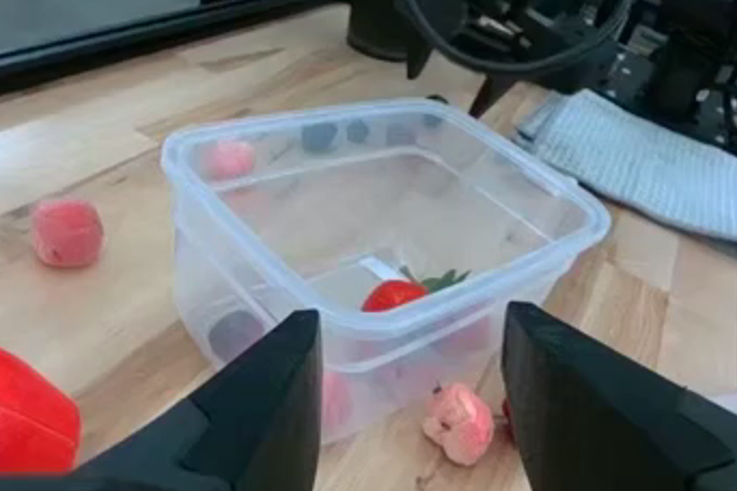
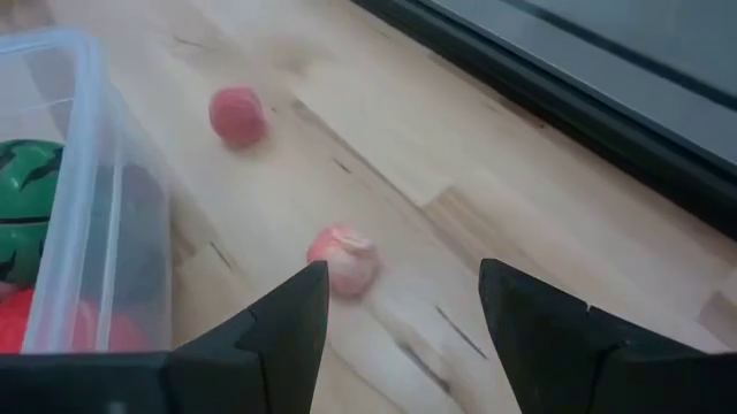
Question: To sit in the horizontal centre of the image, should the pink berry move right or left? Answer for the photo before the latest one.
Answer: right

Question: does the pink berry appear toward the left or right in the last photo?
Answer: left

